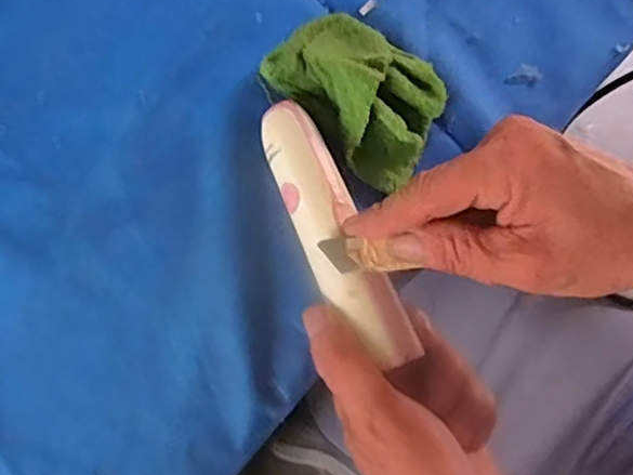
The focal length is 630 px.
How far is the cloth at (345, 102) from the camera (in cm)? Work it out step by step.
Opposite edges: (281, 43), (412, 175)
Physical size ≈ 10.0 cm
Size in the image = √((412 - 281)² + (175 - 43)²) = 186 px
Depth = focal length · physical size / size in the image = 630 · 10.0 / 186 = 33.9 cm
